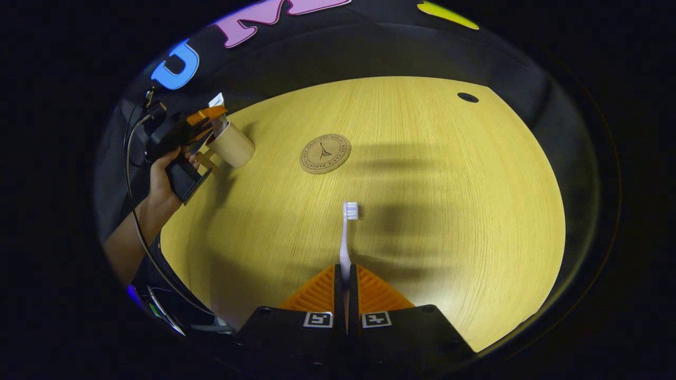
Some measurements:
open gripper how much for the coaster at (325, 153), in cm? I'd say 9.4 cm.
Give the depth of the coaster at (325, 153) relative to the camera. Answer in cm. The depth is 27.6 cm.
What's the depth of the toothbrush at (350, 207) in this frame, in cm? I'd say 19.1 cm.
